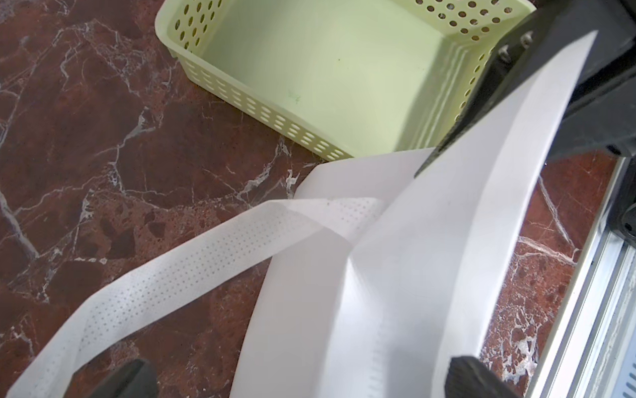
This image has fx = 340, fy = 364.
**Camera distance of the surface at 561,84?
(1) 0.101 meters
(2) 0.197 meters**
1

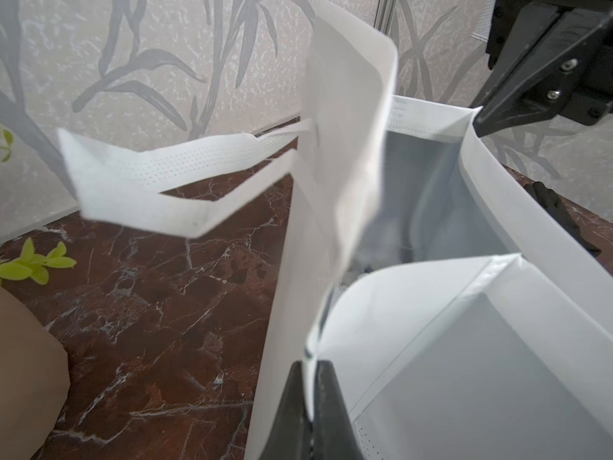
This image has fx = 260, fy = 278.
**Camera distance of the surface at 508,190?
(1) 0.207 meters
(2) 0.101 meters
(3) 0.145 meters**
3

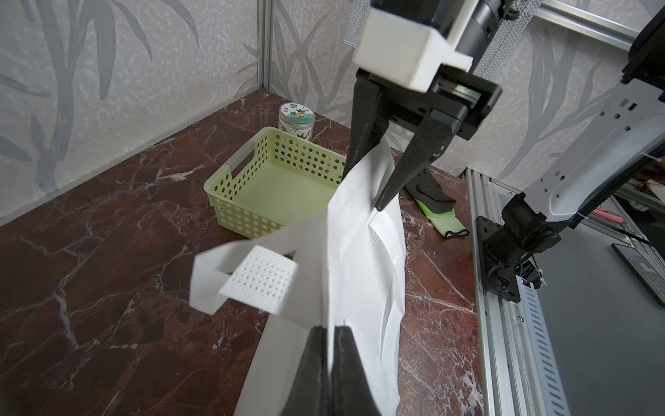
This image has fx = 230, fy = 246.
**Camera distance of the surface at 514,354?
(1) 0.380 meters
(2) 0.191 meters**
1

